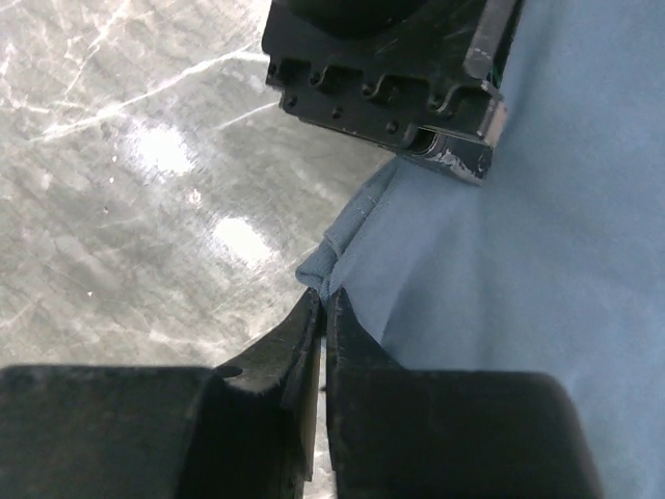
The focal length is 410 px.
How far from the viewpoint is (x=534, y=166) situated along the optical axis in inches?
7.08

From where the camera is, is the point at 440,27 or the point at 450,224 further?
the point at 450,224

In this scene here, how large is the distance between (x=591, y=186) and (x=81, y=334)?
259 millimetres

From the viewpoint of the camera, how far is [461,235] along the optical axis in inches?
7.19

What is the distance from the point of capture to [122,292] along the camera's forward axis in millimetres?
210

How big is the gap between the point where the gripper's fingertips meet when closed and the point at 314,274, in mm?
10

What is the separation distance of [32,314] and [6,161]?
0.262ft

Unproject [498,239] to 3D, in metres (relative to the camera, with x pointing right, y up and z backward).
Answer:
(0.071, 0.004, -0.184)

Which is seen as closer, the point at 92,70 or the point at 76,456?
the point at 76,456

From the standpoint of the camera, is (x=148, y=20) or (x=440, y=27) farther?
(x=148, y=20)

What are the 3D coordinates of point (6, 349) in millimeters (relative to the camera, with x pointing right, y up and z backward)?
(-179, -55, -216)

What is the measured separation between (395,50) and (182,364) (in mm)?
184

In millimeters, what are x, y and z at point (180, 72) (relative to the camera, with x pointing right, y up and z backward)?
(-78, 86, -198)

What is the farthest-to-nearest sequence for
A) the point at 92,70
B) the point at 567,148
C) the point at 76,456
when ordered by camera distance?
the point at 92,70, the point at 567,148, the point at 76,456

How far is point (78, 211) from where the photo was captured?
207 millimetres

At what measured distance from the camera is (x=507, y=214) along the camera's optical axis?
0.183 m

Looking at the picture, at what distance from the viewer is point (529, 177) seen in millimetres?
181

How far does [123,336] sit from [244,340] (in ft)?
0.212

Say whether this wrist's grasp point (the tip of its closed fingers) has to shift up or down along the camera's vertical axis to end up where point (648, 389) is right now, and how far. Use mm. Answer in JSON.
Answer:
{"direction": "down", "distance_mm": 47}

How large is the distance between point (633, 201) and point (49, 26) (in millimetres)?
285

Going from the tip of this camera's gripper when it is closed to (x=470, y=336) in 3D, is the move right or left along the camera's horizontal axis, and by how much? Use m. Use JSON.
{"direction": "right", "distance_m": 0.065}

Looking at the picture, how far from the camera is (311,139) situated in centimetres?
19.8

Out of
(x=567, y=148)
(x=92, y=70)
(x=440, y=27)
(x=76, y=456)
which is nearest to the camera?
(x=76, y=456)

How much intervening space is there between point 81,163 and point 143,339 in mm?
95

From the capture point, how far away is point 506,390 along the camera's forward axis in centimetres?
3.3

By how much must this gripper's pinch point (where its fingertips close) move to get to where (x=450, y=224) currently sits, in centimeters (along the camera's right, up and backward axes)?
(5.4, 2.9, -3.1)

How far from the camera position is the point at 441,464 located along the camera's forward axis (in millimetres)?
29
